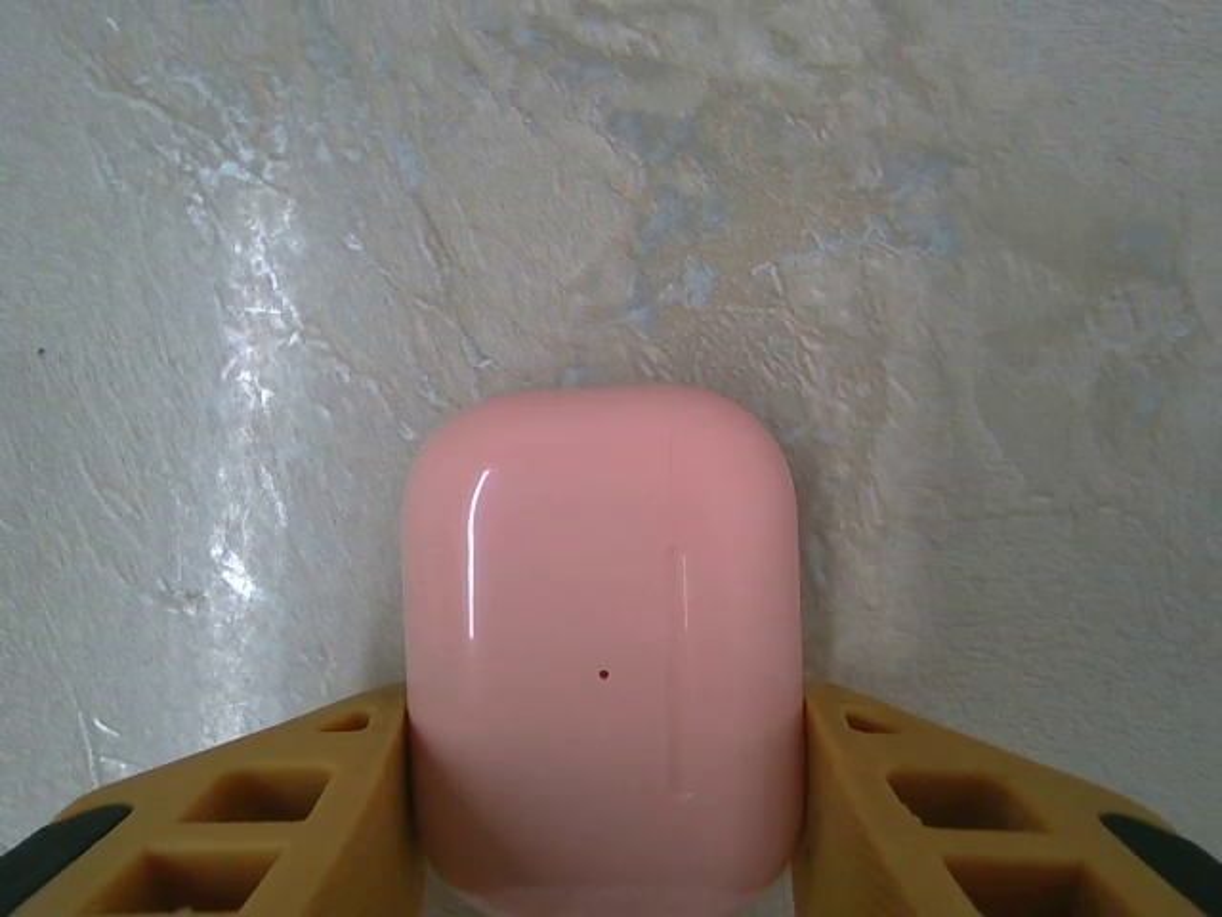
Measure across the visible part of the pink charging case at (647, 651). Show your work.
Physical size ≈ 4.4 cm
Opposite edges: (406, 659), (799, 647)
Size in the image = √((799 - 406)² + (659 - 647)²) = 393 px
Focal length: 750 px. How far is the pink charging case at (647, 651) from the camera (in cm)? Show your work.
Depth = focal length × physical size / size in the image = 750 × 4.4 / 393 = 8.4 cm
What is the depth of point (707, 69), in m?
0.10
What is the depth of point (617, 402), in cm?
8.5
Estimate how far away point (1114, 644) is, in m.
0.10
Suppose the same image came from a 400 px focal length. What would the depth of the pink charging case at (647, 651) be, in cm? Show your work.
Depth = focal length × physical size / size in the image = 400 × 4.4 / 393 = 4.5 cm
